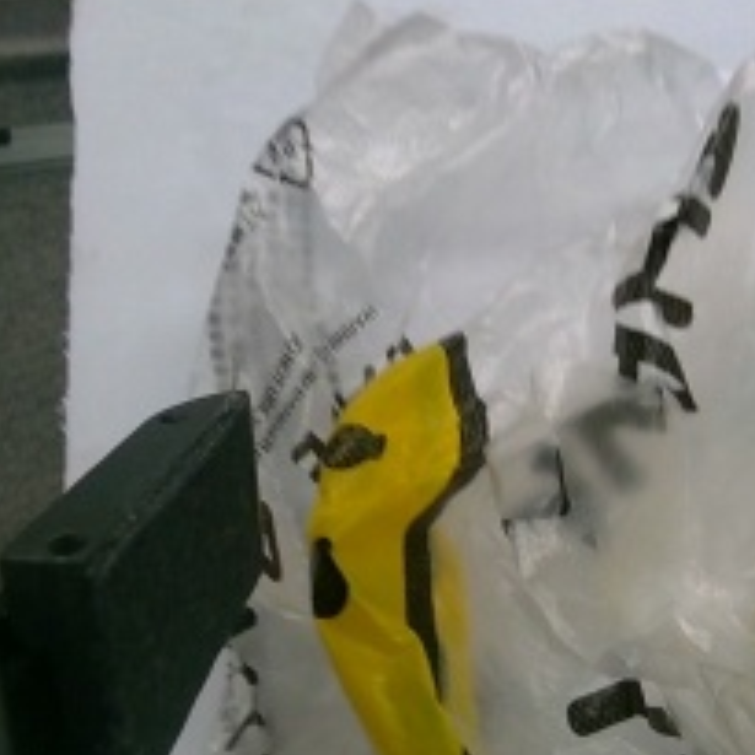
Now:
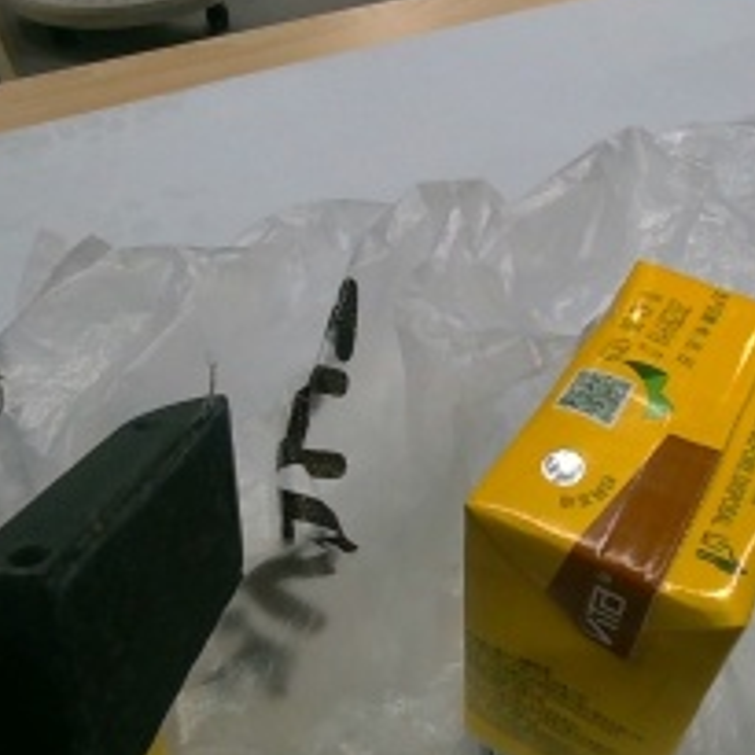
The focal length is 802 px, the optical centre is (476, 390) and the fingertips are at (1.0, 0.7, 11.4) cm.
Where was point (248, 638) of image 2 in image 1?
[572, 482]
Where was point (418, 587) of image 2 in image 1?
[747, 464]
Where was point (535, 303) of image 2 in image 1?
out of view
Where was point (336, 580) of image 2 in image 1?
[666, 438]
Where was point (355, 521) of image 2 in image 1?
[696, 378]
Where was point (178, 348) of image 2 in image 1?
[507, 153]
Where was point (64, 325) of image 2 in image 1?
[383, 104]
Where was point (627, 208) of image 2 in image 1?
out of view
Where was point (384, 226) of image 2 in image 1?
out of view
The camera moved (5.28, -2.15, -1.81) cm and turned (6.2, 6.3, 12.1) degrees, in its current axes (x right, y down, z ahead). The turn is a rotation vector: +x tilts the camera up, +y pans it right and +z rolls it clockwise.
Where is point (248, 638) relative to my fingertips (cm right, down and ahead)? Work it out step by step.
In image 1: (572, 482)
Lens distortion: small
Without the rotation = (572, 482) rotated by (-6.2, -6.3, -12.1) degrees = (511, 556)
Parallax in x = 511 − 248 = 263 px
Pixels from centre = 511 − 476 = 35 px
Depth = (focal length × move right − pixels from centre × move ahead) / parallax = (802 × 5.28 − 35 × (-1.81)) / 263 = (4234.56 − (-63.35)) / 263 = 4297.91 / 263 = 16.3 cm
Right of the camera = (x − centre x) × depth / focal length = (248 − 476) × 16.3 / 802 = -4.6 cm
Down from the camera = (y − centre y) × depth / focal length = (638 − 390) × 16.3 / 802 = 5.0 cm
Offset = (right, down, depth) − fingertips = (-4.6, 5.0, 16.3) − (1.0, 0.7, 11.4) = (-5.6, 4.3, 4.9) cm
Would closing now pinch that exact spot? no
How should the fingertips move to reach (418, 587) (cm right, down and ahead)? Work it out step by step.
In image 1: (747, 464)
Lens distortion: small
Without the rotation = (747, 464) rotated by (-6.2, -6.3, -12.1) degrees = (673, 500)
Parallax in x = 673 − 418 = 255 px
Pixels from centre = 673 − 476 = 197 px
Depth = (focal length × move right − pixels from centre × move ahead) / parallax = (802 × 5.28 − 197 × (-1.81)) / 255 = (4234.56 − (-356.57)) / 255 = 4591.13 / 255 = 18.0 cm
Right of the camera = (x − centre x) × depth / focal length = (418 − 476) × 18.0 / 802 = -1.3 cm
Down from the camera = (y − centre y) × depth / focal length = (587 − 390) × 18.0 / 802 = 4.4 cm
Offset = (right, down, depth) − fingertips = (-1.3, 4.4, 18.0) − (1.0, 0.7, 11.4) = (-2.3, 3.7, 6.6) cm
Would closing now pinch that exact spot? no
